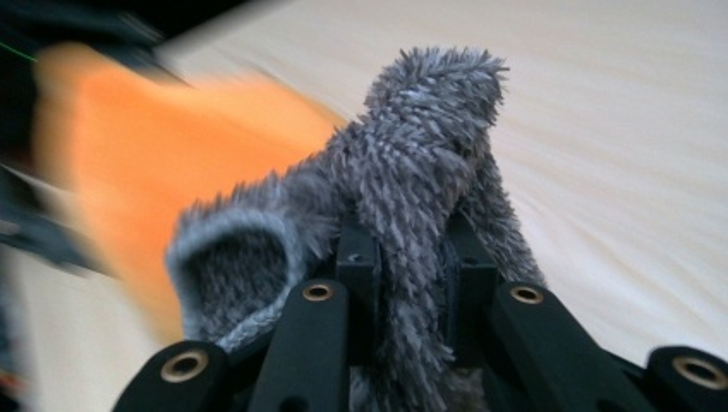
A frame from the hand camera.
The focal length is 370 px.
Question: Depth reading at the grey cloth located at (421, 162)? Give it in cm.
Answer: 8.3

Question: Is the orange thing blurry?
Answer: Yes, the orange thing looks blurry.

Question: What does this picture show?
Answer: A black gripper is holding a fuzzy grey cloth above a pale wood-look surface, with a blurry orange item behind it.

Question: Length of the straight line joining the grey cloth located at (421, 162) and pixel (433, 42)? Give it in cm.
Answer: 31.3

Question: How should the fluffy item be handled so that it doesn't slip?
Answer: Pinch a thick fold of it firmly between the jaws and lift it slowly.

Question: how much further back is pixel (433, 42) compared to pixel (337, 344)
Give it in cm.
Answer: 29.8

